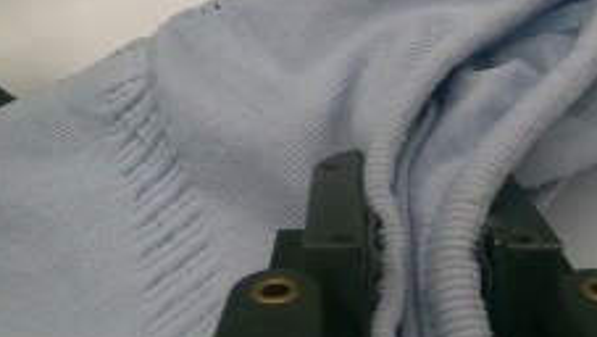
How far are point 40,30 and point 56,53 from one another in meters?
0.019

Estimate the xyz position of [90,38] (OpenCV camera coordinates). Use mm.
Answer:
(-79, -50, 228)

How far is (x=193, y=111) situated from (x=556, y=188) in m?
0.095

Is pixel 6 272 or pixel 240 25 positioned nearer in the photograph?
pixel 6 272

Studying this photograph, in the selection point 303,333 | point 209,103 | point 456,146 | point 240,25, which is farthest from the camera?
point 240,25

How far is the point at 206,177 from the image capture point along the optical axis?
10.6 centimetres

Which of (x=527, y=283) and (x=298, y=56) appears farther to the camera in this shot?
(x=298, y=56)

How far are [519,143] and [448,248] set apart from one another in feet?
0.073

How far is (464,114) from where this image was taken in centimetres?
9.6

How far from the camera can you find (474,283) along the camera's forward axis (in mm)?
69

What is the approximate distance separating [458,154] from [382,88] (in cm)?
2.2

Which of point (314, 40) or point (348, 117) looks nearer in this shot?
point (348, 117)

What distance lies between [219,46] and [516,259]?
86mm

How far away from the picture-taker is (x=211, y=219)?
0.341ft

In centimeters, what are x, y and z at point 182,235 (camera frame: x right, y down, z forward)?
(-2.0, 1.2, 10.3)

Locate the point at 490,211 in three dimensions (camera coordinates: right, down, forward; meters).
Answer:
(0.026, 0.006, 0.075)

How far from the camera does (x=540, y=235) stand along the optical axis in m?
0.069

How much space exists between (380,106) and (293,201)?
23 mm

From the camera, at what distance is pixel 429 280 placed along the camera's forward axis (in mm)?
72

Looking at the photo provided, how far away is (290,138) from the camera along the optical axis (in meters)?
0.105

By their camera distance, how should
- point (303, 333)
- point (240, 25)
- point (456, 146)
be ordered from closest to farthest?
point (303, 333)
point (456, 146)
point (240, 25)

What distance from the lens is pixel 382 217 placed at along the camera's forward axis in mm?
80

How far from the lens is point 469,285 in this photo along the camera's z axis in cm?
6.8
